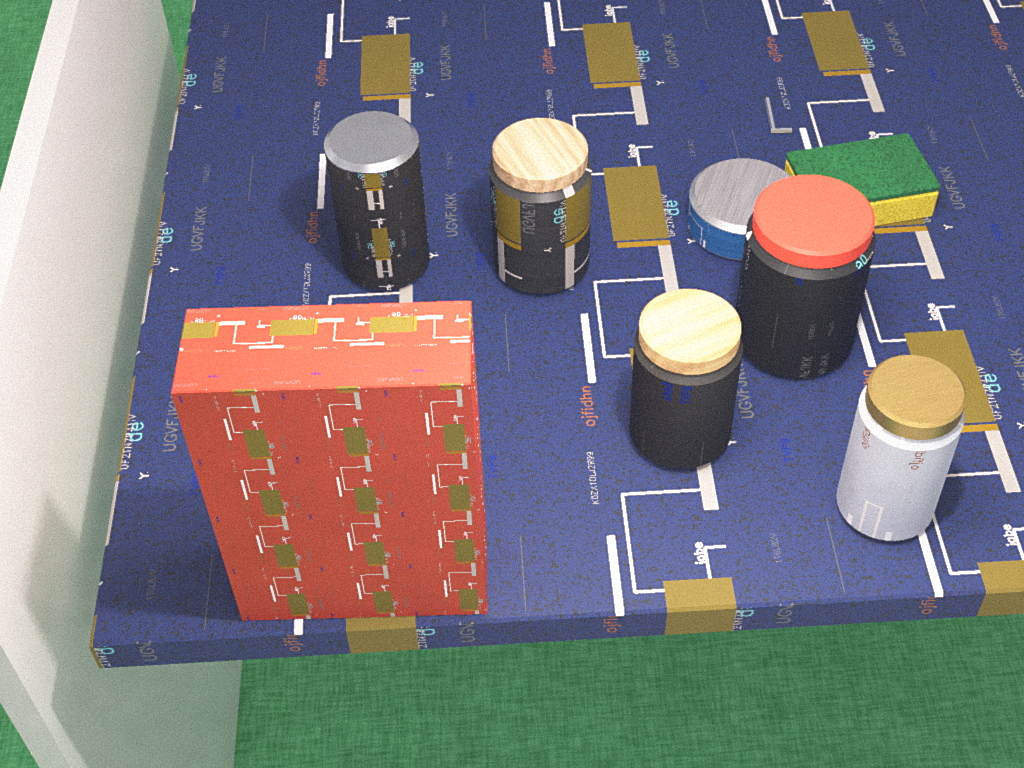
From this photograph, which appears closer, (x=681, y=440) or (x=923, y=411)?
(x=923, y=411)

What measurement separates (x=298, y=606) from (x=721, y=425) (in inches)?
11.44

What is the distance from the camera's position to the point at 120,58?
1.22 meters

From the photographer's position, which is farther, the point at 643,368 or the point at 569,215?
the point at 569,215

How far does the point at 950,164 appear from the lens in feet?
3.75

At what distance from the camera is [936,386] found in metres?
0.84

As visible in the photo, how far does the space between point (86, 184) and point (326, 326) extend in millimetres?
431

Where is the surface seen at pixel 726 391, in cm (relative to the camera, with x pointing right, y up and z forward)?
(13.4, -0.5, 89.6)

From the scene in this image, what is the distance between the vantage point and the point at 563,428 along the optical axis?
97.4cm

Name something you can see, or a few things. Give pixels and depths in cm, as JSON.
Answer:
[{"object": "hex key", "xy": [772, 122], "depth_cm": 117.6}, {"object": "can", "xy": [378, 199], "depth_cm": 99.1}]

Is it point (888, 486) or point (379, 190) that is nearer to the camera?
point (888, 486)

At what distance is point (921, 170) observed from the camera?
1.09 m

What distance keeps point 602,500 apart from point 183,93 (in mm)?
556

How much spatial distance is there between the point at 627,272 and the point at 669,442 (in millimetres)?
192

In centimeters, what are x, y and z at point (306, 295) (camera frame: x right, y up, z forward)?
(-15.3, 6.6, 106.4)

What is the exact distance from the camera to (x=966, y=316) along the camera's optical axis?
103.3 centimetres

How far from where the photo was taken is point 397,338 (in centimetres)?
73.7

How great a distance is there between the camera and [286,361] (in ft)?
2.39
